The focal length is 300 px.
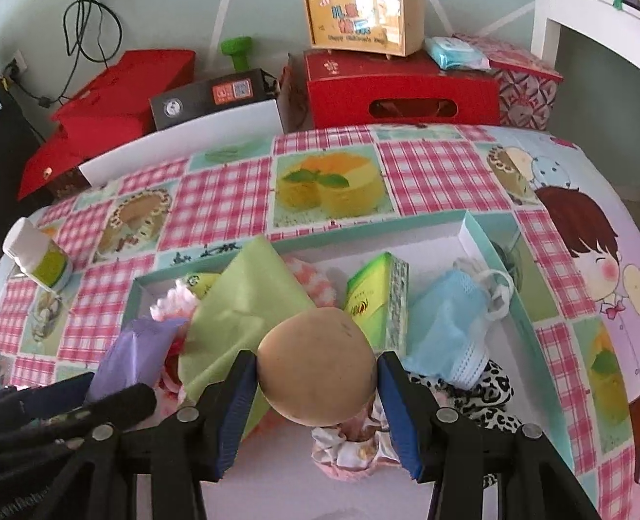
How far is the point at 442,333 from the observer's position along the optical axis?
15.5 centimetres

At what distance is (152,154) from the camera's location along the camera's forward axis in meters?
0.425

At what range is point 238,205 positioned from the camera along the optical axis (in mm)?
306

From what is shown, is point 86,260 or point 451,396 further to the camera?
point 86,260

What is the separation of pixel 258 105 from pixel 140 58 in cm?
40.3

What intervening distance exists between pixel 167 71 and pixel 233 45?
0.151 m

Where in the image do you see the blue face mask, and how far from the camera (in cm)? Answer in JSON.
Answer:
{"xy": [450, 326], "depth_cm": 15.6}

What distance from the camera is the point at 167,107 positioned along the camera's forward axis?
37.7 cm

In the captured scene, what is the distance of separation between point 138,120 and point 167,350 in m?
0.426

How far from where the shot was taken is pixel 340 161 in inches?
12.76

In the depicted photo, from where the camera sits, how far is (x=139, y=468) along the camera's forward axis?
0.181 feet

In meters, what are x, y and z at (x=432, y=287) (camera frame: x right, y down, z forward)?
(0.077, 0.018, 0.194)

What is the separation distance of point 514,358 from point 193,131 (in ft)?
1.606

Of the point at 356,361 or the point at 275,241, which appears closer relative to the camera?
the point at 356,361

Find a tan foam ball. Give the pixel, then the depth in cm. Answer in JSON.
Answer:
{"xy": [318, 367], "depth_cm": 10.6}

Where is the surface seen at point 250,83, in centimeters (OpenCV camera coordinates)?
(-10.2, -26.5, 38.2)

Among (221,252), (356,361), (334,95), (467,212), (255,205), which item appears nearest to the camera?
(356,361)

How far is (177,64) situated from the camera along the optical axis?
0.471m

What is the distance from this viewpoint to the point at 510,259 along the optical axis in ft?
0.740
